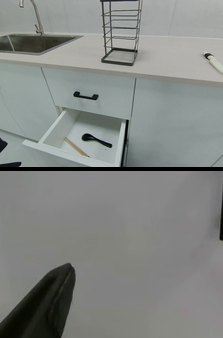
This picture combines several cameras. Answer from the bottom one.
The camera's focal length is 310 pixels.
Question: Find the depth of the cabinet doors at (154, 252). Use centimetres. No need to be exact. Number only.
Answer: 32

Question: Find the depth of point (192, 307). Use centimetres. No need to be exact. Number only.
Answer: 33

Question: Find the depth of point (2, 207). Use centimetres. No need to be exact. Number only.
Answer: 36

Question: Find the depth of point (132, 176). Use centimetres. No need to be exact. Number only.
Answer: 29

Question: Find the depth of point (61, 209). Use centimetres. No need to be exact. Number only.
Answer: 33

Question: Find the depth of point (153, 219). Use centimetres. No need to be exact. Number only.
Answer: 30

